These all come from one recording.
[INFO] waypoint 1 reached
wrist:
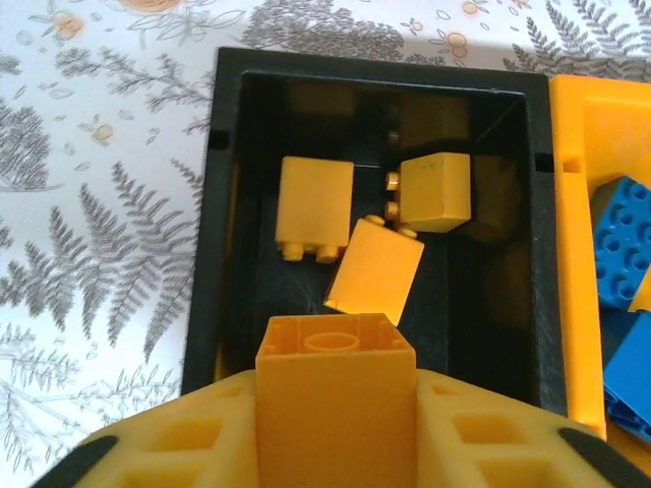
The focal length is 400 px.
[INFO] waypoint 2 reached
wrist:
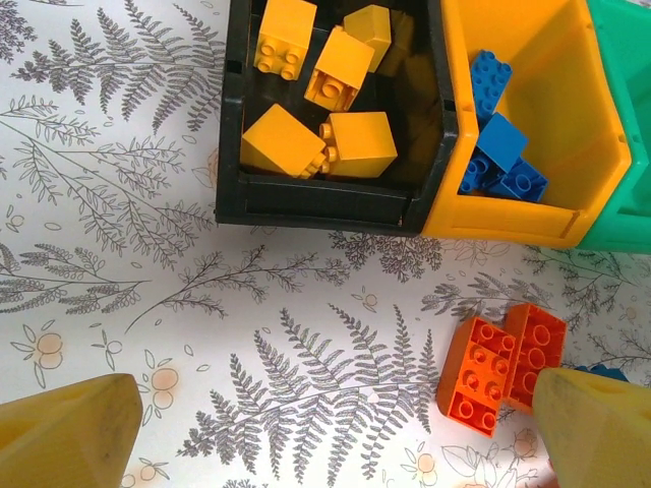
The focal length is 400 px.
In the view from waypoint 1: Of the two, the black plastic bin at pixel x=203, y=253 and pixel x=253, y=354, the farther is pixel x=253, y=354.
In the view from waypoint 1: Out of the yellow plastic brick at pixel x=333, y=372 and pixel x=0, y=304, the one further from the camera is pixel x=0, y=304.
